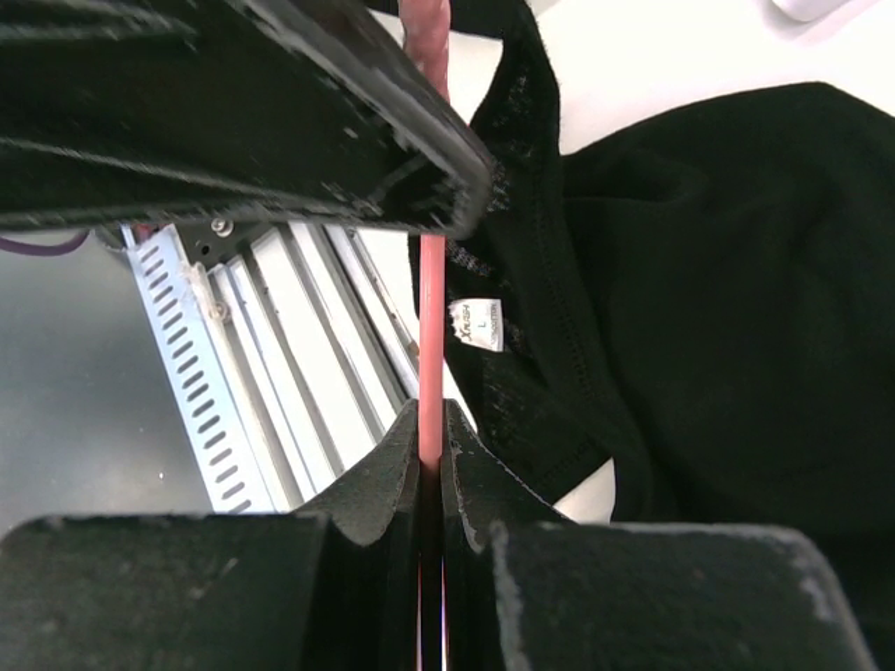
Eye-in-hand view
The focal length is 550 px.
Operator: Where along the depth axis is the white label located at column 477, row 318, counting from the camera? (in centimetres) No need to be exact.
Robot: approx. 21 cm
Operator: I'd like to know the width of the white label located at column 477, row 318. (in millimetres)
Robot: approx. 20 mm
